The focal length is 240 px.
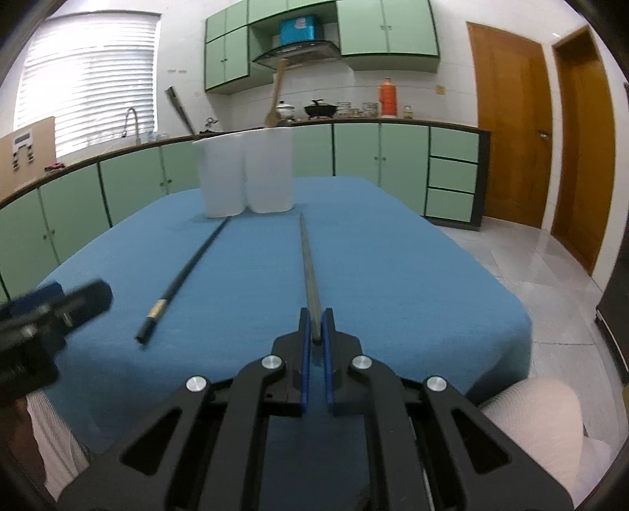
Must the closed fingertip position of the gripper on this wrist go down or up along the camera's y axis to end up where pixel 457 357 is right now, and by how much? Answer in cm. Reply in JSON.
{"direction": "down", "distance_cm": 1.9}

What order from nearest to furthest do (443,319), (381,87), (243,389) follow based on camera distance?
(243,389) < (443,319) < (381,87)

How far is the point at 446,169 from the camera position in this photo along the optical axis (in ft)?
4.791

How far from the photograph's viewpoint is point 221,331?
137mm

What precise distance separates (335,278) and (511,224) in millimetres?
2433

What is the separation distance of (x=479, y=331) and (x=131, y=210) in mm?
1703

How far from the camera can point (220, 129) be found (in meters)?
2.356

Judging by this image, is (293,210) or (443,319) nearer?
(443,319)

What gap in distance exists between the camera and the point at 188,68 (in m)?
1.656

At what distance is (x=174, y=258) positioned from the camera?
0.228 meters

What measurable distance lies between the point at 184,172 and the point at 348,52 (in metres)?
1.582

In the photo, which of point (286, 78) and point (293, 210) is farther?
point (286, 78)

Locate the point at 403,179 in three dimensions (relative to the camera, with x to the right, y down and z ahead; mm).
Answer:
(643, -574, 1632)

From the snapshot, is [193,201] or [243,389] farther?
[193,201]

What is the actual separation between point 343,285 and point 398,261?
0.062 metres

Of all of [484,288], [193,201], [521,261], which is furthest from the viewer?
[521,261]

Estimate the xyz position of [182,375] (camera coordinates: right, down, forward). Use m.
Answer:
(-0.073, 0.064, 0.106)

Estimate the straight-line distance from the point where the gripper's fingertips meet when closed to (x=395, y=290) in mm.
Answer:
69

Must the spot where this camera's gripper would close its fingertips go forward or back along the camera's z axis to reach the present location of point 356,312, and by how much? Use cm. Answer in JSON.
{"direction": "forward", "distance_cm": 2.1}

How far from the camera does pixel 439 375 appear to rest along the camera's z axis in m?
0.105

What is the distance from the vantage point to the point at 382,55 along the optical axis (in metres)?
1.312

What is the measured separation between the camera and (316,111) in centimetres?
181.7

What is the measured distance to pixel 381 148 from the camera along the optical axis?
1.591 meters

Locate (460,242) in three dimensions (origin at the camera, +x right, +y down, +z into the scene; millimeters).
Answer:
(951, -101, 1397)

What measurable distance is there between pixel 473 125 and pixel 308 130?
1491 mm

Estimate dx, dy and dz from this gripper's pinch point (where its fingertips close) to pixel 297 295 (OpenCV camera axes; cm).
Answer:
(-1.4, -1.0, 4.0)

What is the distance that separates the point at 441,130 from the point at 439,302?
66.78 inches
